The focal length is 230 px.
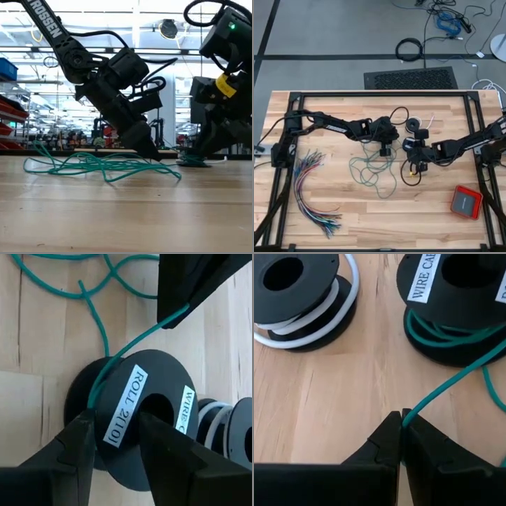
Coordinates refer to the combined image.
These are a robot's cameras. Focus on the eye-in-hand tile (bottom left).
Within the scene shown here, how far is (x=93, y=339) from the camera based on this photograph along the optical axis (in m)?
0.137

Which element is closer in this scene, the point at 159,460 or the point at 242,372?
the point at 159,460

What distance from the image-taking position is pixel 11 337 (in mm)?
106

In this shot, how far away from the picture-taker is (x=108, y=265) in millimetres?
149

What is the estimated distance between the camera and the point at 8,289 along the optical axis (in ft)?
0.351

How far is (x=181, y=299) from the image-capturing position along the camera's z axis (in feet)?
0.479

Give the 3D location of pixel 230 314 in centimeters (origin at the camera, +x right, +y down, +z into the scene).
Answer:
(10.3, -6.6, 24.6)

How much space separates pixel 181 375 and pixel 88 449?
0.069 metres

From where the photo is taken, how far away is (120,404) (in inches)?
4.02

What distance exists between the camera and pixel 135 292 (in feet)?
0.532

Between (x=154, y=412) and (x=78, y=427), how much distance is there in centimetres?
5.5

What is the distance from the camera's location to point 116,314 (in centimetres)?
15.0

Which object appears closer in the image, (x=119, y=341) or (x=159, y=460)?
(x=159, y=460)

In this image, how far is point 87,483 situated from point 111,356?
80mm

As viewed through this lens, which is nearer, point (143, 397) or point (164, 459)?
point (164, 459)

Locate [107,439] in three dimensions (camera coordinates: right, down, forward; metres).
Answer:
(-0.008, 0.025, 0.097)

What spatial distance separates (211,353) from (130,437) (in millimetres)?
145
